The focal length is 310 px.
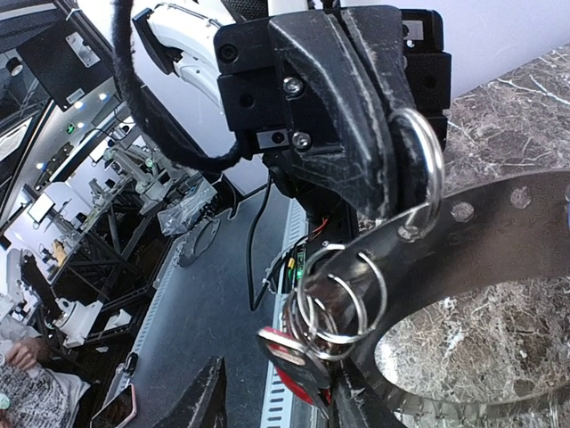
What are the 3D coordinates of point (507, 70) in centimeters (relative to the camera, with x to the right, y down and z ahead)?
(49.2, -30.7, 47.2)

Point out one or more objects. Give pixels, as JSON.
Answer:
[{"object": "keyring", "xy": [362, 308]}, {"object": "red key", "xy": [298, 379]}, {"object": "keys", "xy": [294, 357]}]

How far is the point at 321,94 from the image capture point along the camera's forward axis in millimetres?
73

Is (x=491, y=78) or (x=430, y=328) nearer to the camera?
(x=430, y=328)

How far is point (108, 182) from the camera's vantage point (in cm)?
341.6

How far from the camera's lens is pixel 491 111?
39.6 centimetres

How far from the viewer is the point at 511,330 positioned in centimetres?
19.4

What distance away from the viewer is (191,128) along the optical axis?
65.8 cm

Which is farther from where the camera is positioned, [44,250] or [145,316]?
[44,250]

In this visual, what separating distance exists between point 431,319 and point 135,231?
381.5 cm

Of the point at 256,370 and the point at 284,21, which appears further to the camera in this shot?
the point at 256,370

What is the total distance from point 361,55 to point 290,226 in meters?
0.456

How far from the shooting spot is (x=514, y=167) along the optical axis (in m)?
0.301

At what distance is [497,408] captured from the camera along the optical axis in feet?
0.518

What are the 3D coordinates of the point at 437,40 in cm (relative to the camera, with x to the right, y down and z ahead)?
(7.1, -7.7, 10.7)

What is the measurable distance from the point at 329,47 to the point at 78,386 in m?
1.000

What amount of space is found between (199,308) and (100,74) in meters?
0.645

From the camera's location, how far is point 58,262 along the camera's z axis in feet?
8.566
